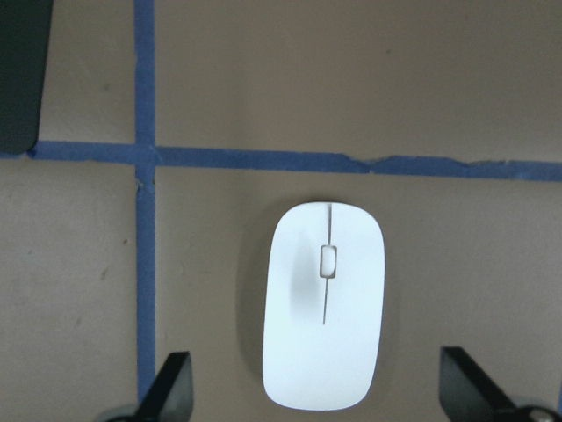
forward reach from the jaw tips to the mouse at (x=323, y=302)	3.8 centimeters
